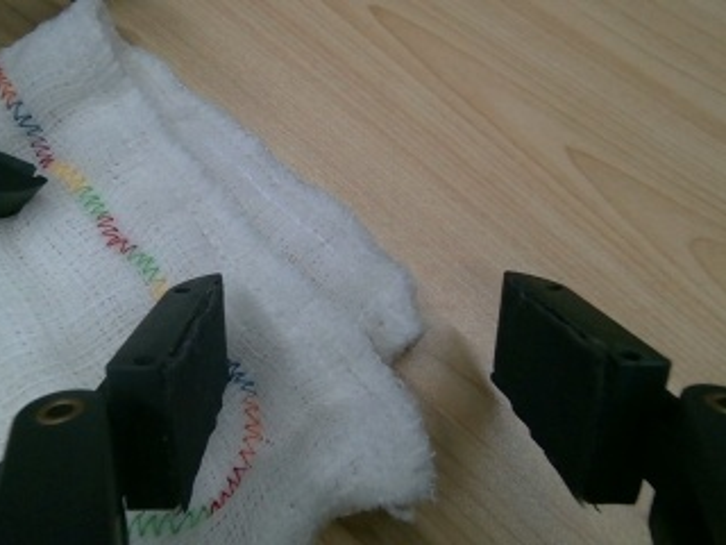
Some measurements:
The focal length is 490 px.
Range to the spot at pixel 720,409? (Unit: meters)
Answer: 0.061 meters or so.
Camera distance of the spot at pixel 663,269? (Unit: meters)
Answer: It's about 0.132 meters away.
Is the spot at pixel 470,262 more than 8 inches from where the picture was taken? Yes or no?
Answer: no
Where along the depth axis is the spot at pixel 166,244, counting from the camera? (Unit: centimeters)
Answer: Close to 10.0 centimeters.
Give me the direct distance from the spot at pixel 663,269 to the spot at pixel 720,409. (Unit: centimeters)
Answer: Approximately 8.0 centimeters.
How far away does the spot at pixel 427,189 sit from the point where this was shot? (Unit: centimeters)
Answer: 13.4 centimeters from the camera.
